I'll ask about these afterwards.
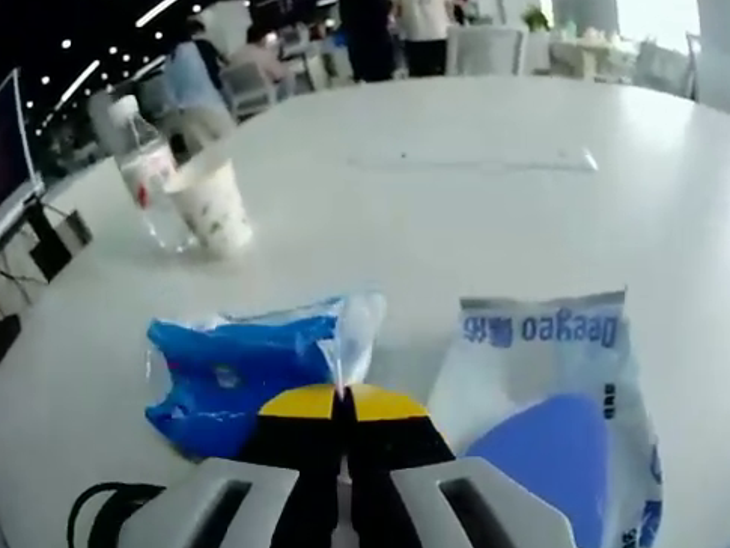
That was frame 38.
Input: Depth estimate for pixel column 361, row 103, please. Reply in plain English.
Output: Looks like 646 millimetres.
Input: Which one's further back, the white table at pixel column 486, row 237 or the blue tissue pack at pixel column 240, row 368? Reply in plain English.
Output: The white table is further.
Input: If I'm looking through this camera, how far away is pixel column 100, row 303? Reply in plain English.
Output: About 265 millimetres.
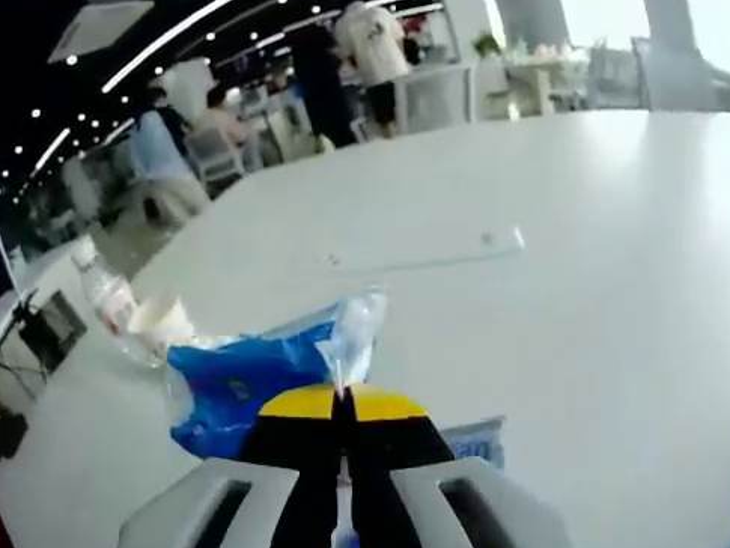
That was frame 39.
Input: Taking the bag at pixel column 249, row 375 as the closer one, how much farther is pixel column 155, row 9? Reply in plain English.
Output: 1907 millimetres more distance.
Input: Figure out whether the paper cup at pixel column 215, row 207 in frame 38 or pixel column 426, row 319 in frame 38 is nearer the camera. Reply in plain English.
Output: That would be pixel column 426, row 319 in frame 38.
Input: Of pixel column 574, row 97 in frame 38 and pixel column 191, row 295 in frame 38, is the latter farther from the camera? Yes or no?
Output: no
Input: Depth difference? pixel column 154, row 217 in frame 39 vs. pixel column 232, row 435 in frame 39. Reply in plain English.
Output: Estimated 3961 millimetres.
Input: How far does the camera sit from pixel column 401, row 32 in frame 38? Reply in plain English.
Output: That's 1954 millimetres.
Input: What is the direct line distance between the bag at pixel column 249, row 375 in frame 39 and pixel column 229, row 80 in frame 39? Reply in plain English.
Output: Roughly 3473 millimetres.
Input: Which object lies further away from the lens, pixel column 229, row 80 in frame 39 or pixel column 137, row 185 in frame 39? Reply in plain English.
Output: My answer is pixel column 137, row 185 in frame 39.
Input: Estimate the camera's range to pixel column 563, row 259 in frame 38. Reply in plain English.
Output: It's about 197 millimetres away.
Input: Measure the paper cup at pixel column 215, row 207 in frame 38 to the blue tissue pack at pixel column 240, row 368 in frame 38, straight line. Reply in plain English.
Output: Looks like 168 millimetres.
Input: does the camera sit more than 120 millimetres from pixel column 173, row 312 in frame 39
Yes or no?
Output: yes
